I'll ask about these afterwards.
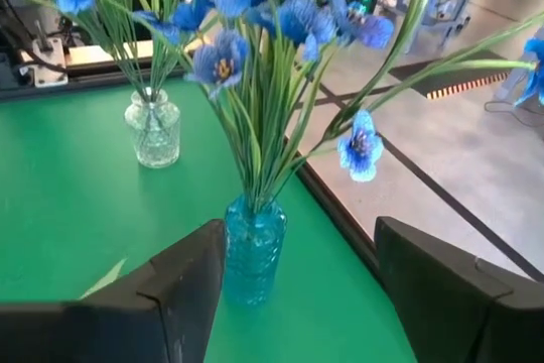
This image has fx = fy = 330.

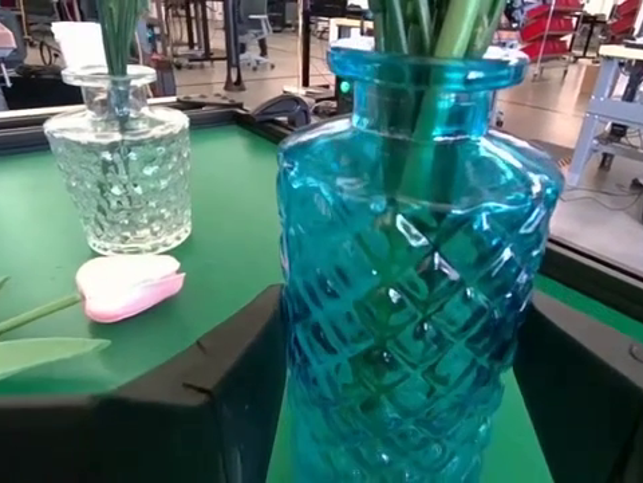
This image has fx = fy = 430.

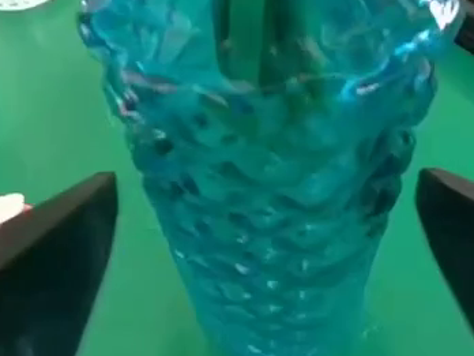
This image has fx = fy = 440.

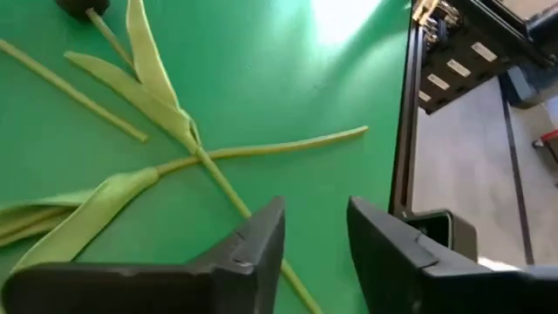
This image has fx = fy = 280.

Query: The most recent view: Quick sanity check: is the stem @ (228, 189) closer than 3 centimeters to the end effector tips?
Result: no
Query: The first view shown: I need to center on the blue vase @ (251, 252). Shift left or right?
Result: left
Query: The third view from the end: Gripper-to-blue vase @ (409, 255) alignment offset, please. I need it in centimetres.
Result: 0.1 centimeters right, 2.5 centimeters up
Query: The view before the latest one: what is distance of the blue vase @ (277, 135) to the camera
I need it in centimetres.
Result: about 6.8 centimeters
